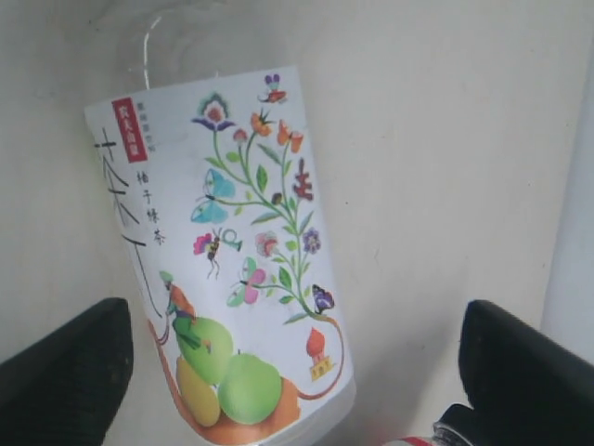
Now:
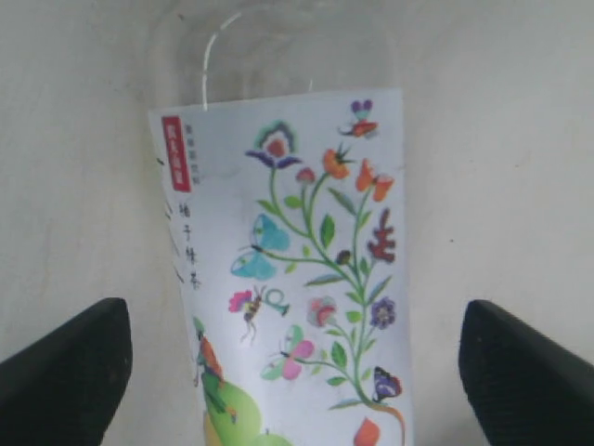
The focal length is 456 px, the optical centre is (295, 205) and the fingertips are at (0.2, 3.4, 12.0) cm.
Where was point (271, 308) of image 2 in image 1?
[228, 245]
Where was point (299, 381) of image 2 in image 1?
[257, 303]
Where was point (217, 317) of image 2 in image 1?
[184, 262]
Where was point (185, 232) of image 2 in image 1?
[145, 197]
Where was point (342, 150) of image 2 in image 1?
[263, 114]
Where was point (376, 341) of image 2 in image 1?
[310, 264]
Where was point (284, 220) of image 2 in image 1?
[228, 172]
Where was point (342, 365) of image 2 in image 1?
[288, 286]
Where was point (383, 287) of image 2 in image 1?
[309, 220]
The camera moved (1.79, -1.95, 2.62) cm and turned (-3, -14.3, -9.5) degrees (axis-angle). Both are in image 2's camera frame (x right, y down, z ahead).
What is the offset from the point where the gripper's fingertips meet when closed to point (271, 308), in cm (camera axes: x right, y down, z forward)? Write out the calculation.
Match in image 1: (228, 245)
Lens distortion: small
Corrected for the turn = (228, 245) rotated by (3, 14.3, 9.5) degrees = (338, 219)
Shift in y = 219 - 308 = -89 px
Pixels from centre = 219 - 205 = 14 px
Depth = (focal length · move down - pixels from centre · move ahead) / shift = (456 · (-1.95) - 14 · 2.62) / (-89) = (-889.2 - 36.68) / (-89) = -925.88 / (-89) = 10.4 cm
Right of the camera = (x - centre x) · depth / focal length = (271 - 295) · 10.4 / 456 = -0.5 cm
Down from the camera = (y - centre y) · depth / focal length = (308 - 205) · 10.4 / 456 = 2.3 cm
Offset = (right, down, depth) - fingertips = (-0.5, 2.3, 10.4) - (0.2, 3.4, 12.0) = (-0.7, -1.1, -1.6) cm
If I closed now, would that point be between the fingertips? maybe
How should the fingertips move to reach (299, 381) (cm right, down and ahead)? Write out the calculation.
Match in image 1: (257, 303)
Lens distortion: small
Corrected for the turn = (257, 303) rotated by (3, 14.3, 9.5) degrees = (357, 281)
Shift in y = 281 - 381 = -100 px
Pixels from centre = 281 - 205 = 76 px
Depth = (focal length · move down - pixels from centre · move ahead) / shift = (456 · (-1.95) - 76 · 2.62) / (-100) = (-889.2 - 199.12) / (-100) = -1088.32 / (-100) = 10.9 cm
Right of the camera = (x - centre x) · depth / focal length = (299 - 295) · 10.9 / 456 = 0.1 cm
Down from the camera = (y - centre y) · depth / focal length = (381 - 205) · 10.9 / 456 = 4.2 cm
Offset = (right, down, depth) - fingertips = (0.1, 4.2, 10.9) - (0.2, 3.4, 12.0) = (-0.1, 0.8, -1.1) cm
If I closed now, would that point be between the fingertips? yes
